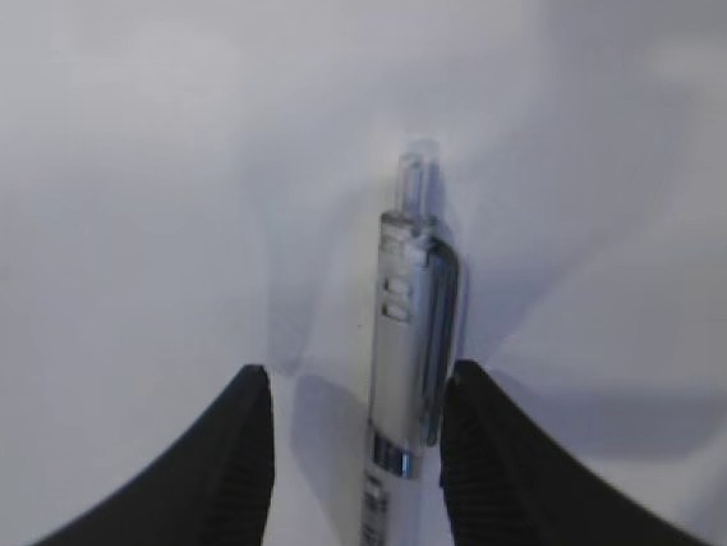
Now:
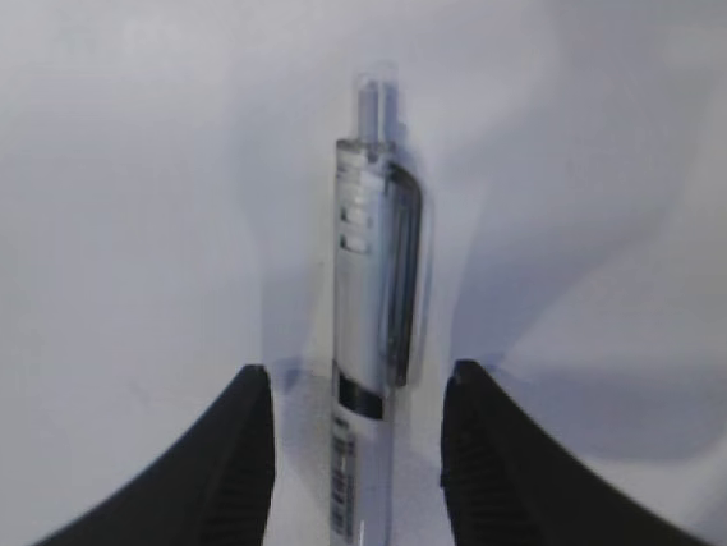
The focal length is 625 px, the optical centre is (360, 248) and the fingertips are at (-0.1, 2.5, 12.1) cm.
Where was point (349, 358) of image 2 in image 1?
[384, 418]
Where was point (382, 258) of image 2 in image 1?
[420, 326]
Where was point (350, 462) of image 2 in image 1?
[382, 519]
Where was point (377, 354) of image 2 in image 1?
[411, 415]
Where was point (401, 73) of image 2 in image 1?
[441, 149]
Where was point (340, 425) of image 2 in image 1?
[373, 482]
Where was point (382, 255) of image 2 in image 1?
[421, 322]
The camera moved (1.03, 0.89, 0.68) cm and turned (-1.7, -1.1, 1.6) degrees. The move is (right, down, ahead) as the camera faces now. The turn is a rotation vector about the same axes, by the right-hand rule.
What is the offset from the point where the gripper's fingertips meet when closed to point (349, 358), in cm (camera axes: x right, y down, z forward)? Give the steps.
In image 1: (384, 418)
Lens distortion: small
Corrected for the turn = (384, 418) rotated by (1.7, 1.1, -1.6) degrees = (400, 398)
Disparity in x = 400 - 349 = 51 px
Pixels from centre = 400 - 360 = 40 px
Depth = (focal length · move right - pixels from centre · move ahead) / disparity = (625 · 1.03 - 40 · 0.68) / 51 = (643.75 - 27.2) / 51 = 616.55 / 51 = 12.1 cm
Right of the camera = (x - centre x) · depth / focal length = (349 - 360) · 12.1 / 625 = -0.2 cm
Down from the camera = (y - centre y) · depth / focal length = (358 - 248) · 12.1 / 625 = 2.1 cm
From the fingertips = (right, down, depth) - fingertips = (-0.2, 2.1, 12.1) - (-0.1, 2.5, 12.1) = (-0.1, -0.4, 0.0) cm
Between the fingers? yes
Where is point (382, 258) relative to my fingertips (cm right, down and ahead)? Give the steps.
In image 1: (420, 326)
Lens distortion: small
Corrected for the turn = (420, 326) rotated by (1.7, 1.1, -1.6) degrees = (434, 306)
Disparity in x = 434 - 382 = 52 px
Pixels from centre = 434 - 360 = 74 px
Depth = (focal length · move right - pixels from centre · move ahead) / disparity = (625 · 1.03 - 74 · 0.68) / 52 = (643.75 - 50.32) / 52 = 593.43 / 52 = 11.4 cm
Right of the camera = (x - centre x) · depth / focal length = (382 - 360) · 11.4 / 625 = 0.4 cm
Down from the camera = (y - centre y) · depth / focal length = (258 - 248) · 11.4 / 625 = 0.2 cm
From the fingertips = (right, down, depth) - fingertips = (0.4, 0.2, 11.4) - (-0.1, 2.5, 12.1) = (0.5, -2.3, -0.7) cm
Between the fingers? no
